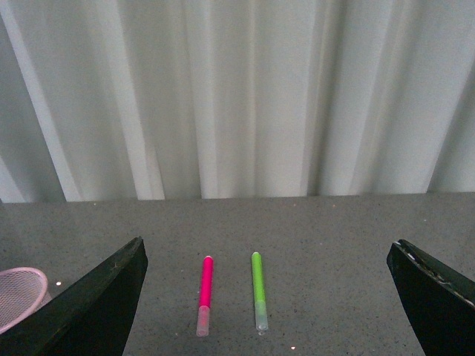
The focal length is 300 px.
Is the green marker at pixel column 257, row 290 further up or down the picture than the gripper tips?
Down.
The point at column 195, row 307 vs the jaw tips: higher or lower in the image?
Lower.
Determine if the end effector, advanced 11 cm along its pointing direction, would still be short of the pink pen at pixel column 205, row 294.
Yes.
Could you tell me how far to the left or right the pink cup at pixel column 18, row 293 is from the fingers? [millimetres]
Left by 264 mm.
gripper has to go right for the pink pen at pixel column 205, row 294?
No.
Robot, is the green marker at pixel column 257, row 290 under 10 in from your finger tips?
No.
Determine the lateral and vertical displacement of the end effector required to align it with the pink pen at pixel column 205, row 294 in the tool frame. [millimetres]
Left by 54 mm and down by 281 mm.
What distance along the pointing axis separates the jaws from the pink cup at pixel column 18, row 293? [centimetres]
15.4 cm.
